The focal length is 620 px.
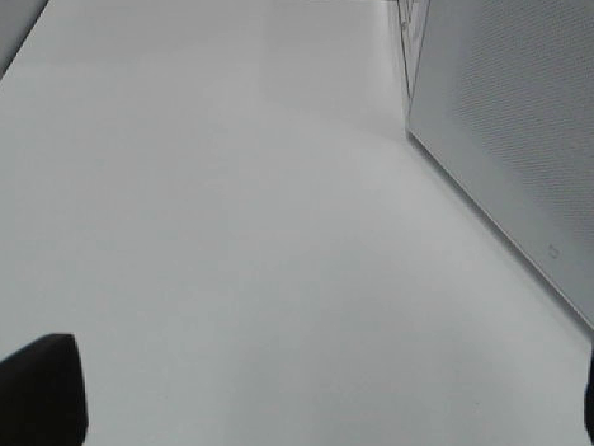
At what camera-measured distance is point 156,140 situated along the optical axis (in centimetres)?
50.9

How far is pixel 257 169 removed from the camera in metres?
0.49

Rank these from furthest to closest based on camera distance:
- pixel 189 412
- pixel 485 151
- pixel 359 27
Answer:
pixel 359 27, pixel 485 151, pixel 189 412

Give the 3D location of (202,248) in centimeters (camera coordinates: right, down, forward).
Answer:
(-6.5, 1.7, 43.7)

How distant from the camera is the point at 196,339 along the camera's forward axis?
38.8 cm

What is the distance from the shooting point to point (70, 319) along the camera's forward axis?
40.0 cm

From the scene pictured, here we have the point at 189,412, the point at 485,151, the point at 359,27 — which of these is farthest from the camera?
the point at 359,27

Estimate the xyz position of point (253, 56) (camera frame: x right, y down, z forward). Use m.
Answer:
(-0.040, -0.154, 0.581)

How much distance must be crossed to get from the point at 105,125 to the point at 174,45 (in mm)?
120

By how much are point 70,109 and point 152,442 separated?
1.000 ft

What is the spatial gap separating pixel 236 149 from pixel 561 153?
0.812ft

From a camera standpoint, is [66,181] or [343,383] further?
[66,181]

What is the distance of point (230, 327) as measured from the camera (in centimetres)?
39.4

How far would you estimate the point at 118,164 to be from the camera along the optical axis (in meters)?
0.49

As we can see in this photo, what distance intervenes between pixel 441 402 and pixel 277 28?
0.40 m

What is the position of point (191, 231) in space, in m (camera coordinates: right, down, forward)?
(-0.074, 0.006, 0.446)

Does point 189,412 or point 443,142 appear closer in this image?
point 189,412

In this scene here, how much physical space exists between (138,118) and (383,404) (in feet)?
1.02

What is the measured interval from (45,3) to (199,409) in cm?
49.0

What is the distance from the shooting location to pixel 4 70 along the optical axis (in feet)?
1.93

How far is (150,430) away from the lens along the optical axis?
35.1 cm

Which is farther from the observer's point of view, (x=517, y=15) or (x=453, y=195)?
(x=453, y=195)

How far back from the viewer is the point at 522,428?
0.35m
